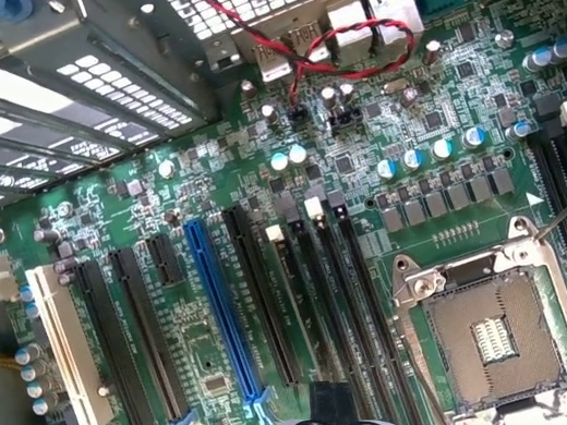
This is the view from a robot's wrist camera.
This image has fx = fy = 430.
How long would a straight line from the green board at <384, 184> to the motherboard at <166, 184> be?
108 mm

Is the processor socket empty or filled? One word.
Empty

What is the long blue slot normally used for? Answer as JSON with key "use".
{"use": "plugging in an expansion card"}

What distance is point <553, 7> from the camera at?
194 mm

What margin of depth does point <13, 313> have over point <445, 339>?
32 mm

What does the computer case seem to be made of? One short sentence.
The case seems to be made of metal.

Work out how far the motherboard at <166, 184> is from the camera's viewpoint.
219 mm

